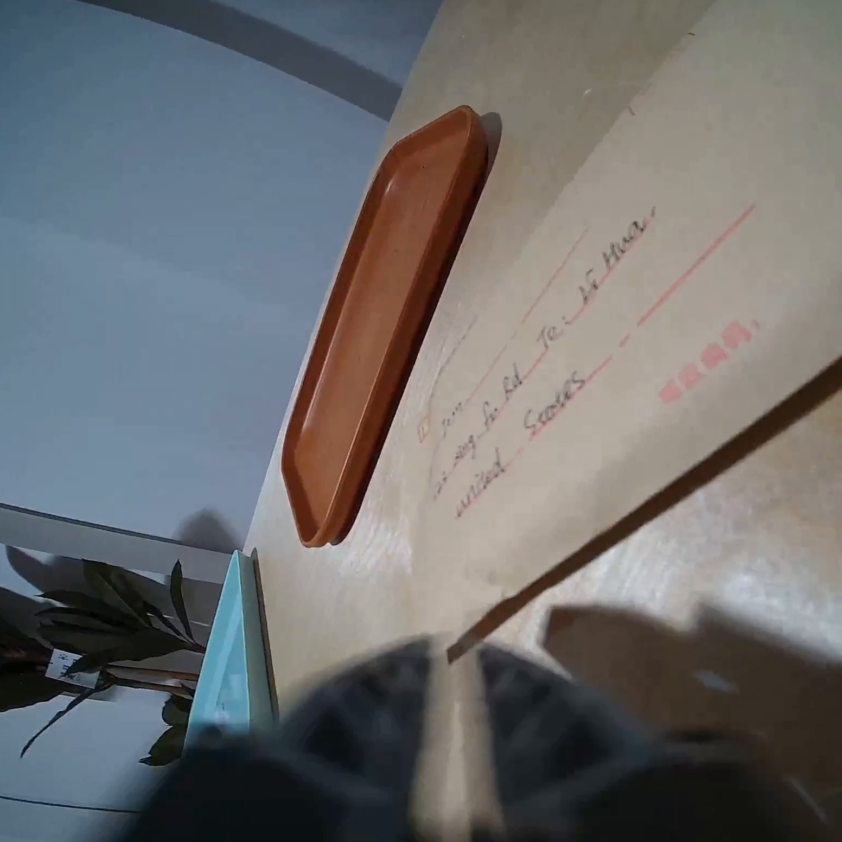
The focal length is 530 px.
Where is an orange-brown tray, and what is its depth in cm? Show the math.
Location: (415, 212)
Endpoints: (296, 525), (455, 109)
Span in pixels = √((455 − 296)² + (525 − 109)²) = 445 px
True span ≈ 24.7 cm
Depth = focal length × true span / span in pixels = 530 × 24.7 / 445 = 29.4 cm
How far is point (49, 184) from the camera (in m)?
0.986
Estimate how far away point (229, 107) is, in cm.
105.9
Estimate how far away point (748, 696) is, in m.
0.087
